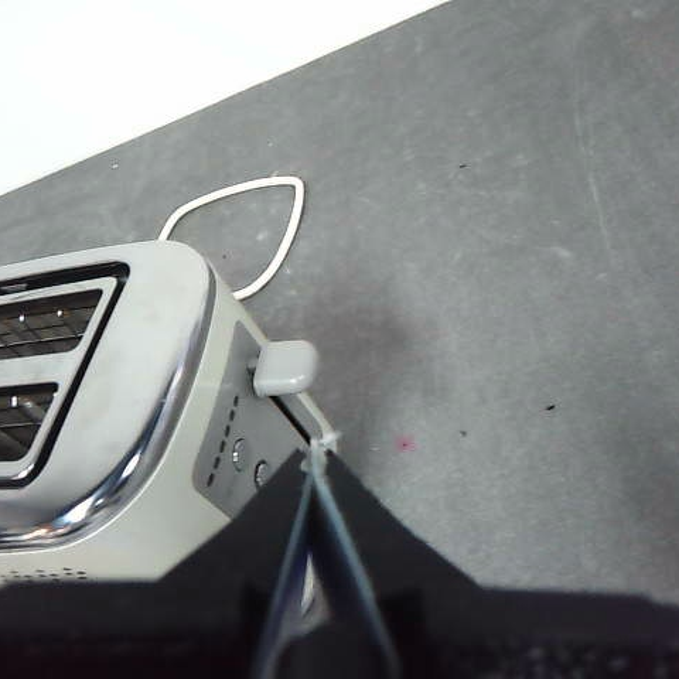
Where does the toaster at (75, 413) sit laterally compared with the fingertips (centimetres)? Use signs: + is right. -9.9
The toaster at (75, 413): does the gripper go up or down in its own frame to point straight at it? down
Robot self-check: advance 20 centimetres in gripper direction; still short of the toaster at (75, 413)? No.
